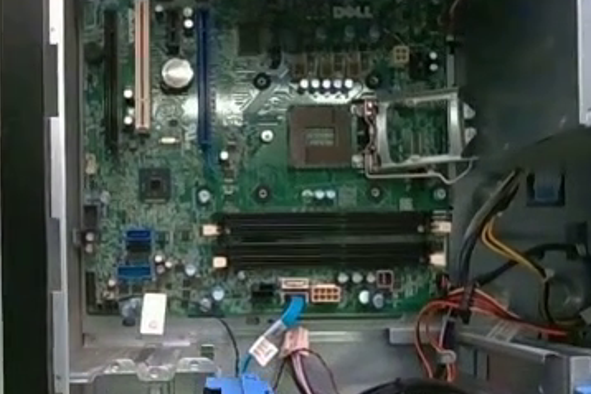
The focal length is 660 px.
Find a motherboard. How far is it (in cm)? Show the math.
Location: (271, 111)
Edges: (84, 134), (460, 136)
Size in pixels = √((460 − 84)² + (136 − 134)²) = 376 px
True size ≈ 24.4 cm
Distance = focal length × true size ÷ size in pixels = 660 × 24.4 ÷ 376 = 42.8 cm
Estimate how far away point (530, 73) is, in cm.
34.0
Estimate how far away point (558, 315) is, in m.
0.44
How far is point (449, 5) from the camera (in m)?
0.43
